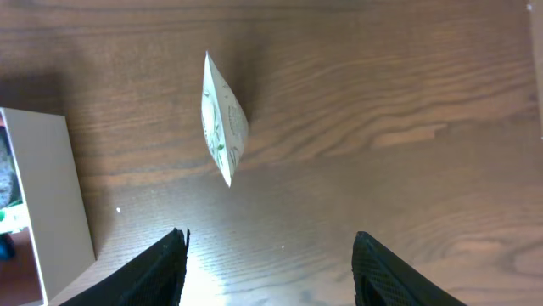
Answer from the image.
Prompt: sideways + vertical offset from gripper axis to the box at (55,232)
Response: Aligning the claw with the box at (55,232) in gripper coordinates takes 22.0 cm to the left and 12.0 cm down.

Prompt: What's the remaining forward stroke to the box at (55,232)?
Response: 14.7 cm forward.

